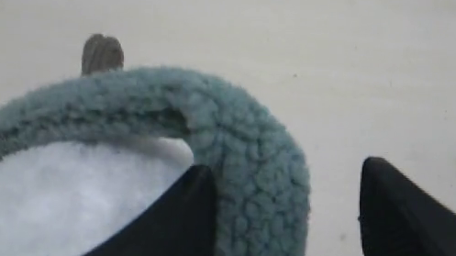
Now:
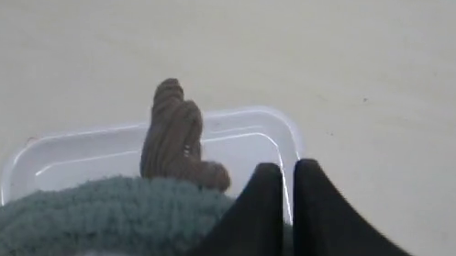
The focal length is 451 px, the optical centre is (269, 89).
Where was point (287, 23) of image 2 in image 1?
[216, 18]
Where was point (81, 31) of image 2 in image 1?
[23, 41]
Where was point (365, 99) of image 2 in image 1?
[295, 75]
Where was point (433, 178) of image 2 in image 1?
[364, 135]
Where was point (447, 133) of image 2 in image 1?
[372, 96]
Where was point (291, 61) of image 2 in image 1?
[223, 49]
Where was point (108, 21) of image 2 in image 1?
[48, 30]
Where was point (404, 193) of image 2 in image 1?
[338, 150]
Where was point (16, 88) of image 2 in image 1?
out of view
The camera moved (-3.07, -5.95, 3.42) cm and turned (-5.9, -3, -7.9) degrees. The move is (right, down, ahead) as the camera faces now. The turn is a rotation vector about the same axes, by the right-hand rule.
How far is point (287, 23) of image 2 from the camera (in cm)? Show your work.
Same point in image 1: (216, 18)
Lens distortion: small
Corrected for the turn = (216, 18) rotated by (5.9, 3, 7.9) degrees = (253, -35)
Shift in y = -35 - 23 = -58 px
Pixels from centre = -35 - 89 = -124 px
Depth = (focal length * move down - pixels from centre * move ahead) / shift = (451 * (-5.95) - (-124) * 3.42) / (-58) = (-2683.45 - (-424.08)) / (-58) = -2259.37 / (-58) = 39.0 cm
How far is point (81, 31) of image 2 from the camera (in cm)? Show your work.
Same point in image 1: (23, 41)
Lens distortion: small
Corrected for the turn = (23, 41) rotated by (5.9, 3, 7.9) degrees = (60, -36)
Shift in y = -36 - 31 = -67 px
Pixels from centre = -36 - 89 = -125 px
Depth = (focal length * move down - pixels from centre * move ahead) / shift = (451 * (-5.95) - (-125) * 3.42) / (-67) = (-2683.45 - (-427.5)) / (-67) = -2255.95 / (-67) = 33.7 cm
